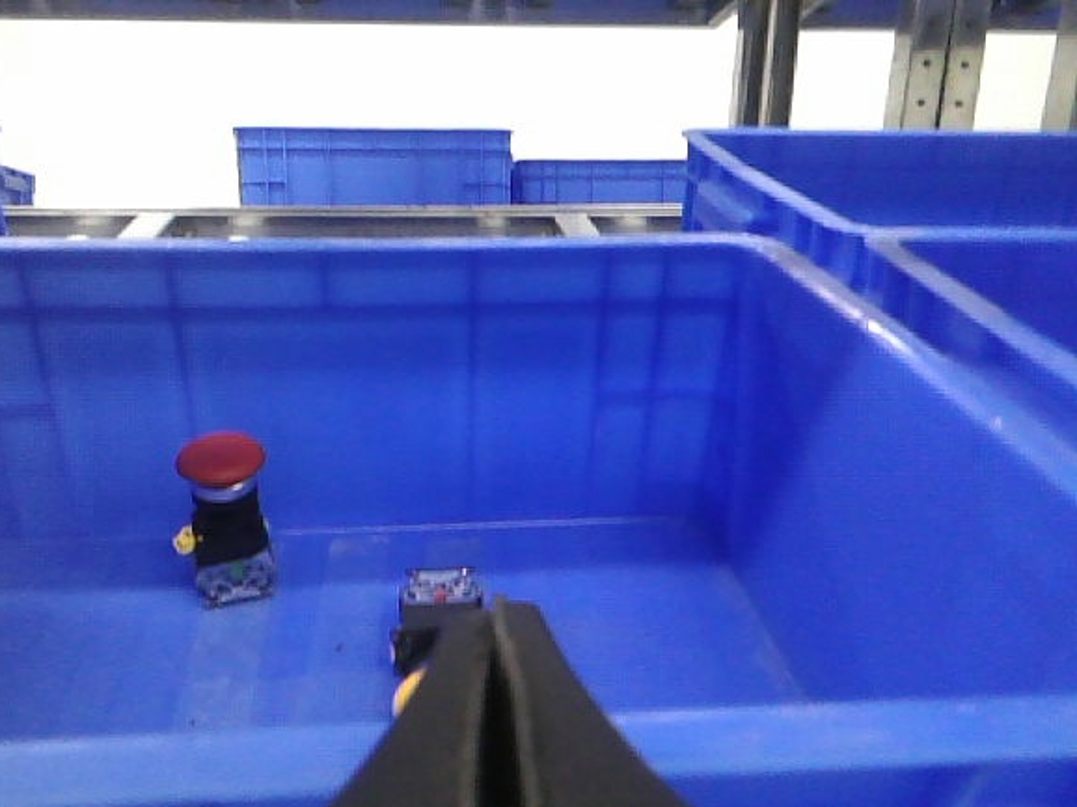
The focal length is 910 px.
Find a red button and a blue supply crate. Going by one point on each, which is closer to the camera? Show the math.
Red button: pixel (222, 457), depth ~ 39.9 cm
Blue supply crate: pixel (291, 166), depth ~ 122.4 cm
Comparison: 39.9 < 122.4
Closer to the camera: red button
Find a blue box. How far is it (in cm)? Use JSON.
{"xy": [768, 187], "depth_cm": 53.2}
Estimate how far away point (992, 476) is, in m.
0.259
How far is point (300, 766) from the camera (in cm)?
14.8
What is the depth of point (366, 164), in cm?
123.0
